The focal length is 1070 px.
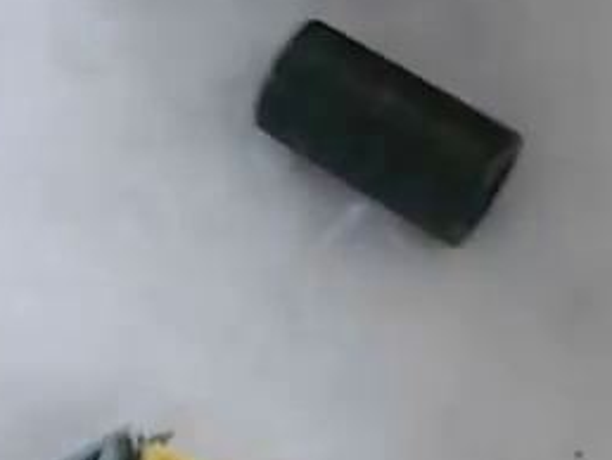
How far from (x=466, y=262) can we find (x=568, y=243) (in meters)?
0.015

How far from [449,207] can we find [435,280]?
0.044ft

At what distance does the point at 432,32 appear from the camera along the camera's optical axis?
0.579 ft

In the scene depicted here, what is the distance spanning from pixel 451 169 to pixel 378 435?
39mm

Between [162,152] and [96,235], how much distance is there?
1.7 centimetres

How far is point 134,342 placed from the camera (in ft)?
0.534

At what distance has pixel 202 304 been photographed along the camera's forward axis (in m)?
0.164

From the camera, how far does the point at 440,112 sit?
0.509ft

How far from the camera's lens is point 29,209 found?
0.172m

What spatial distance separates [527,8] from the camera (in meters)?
0.177

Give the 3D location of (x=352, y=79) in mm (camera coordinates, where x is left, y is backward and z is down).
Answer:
(-7, -157, -22)

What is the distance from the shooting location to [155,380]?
16.0 cm

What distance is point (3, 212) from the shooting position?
0.172 metres

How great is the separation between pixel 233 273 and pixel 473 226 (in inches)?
1.45

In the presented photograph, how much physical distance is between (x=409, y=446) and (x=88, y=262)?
57 mm

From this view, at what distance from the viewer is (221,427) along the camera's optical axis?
157 mm

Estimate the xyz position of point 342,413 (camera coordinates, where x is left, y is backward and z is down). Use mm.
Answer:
(-5, -157, 27)

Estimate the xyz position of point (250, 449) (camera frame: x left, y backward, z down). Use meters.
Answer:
(0.008, -0.156, 0.032)
